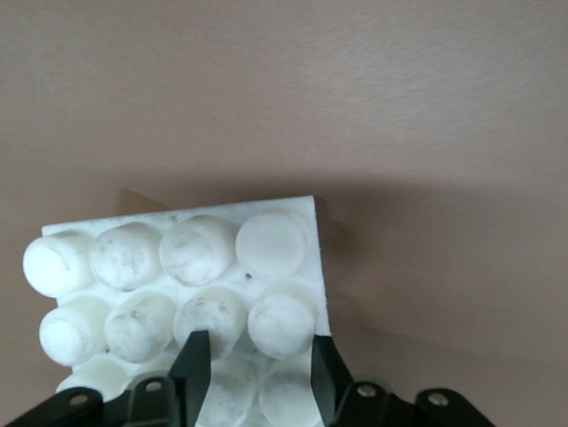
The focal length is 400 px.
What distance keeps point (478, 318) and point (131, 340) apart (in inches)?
5.42

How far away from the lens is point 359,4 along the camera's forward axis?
147mm

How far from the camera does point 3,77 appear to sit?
180 millimetres

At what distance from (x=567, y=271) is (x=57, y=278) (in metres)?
0.198

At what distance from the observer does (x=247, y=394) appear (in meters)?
0.158

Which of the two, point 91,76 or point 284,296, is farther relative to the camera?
point 91,76

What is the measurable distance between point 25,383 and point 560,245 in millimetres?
253

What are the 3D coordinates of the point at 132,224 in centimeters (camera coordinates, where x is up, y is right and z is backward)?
(-0.4, -6.0, -15.8)

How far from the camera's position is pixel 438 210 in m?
0.153

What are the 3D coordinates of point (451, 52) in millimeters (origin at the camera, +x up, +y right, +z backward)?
(59, 62, -144)

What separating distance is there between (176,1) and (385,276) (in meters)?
0.140

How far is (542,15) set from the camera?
0.137m

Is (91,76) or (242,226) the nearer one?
(242,226)

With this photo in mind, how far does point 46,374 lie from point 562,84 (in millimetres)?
260

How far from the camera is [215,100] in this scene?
16.3 cm

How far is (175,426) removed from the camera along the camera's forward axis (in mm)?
99

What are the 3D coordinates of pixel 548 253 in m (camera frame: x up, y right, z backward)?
(-0.015, 0.101, -0.148)

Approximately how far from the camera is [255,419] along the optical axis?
0.546ft

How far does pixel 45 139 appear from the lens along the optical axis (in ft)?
0.591

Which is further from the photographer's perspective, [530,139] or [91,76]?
[91,76]

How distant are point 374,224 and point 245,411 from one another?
91mm
